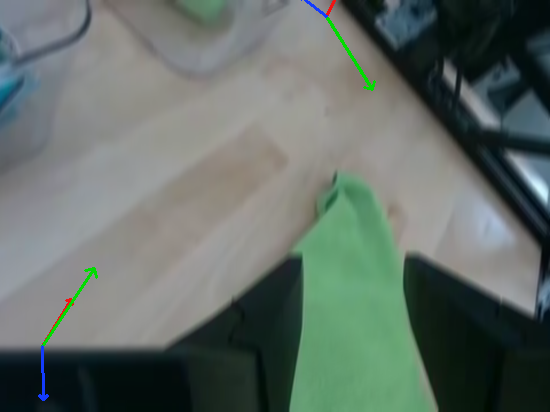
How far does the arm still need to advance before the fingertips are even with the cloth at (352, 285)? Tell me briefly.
Roughly 7.7 in ahead of the tips.

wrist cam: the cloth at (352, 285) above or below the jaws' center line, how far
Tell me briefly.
Estimate: 4.8 in down.

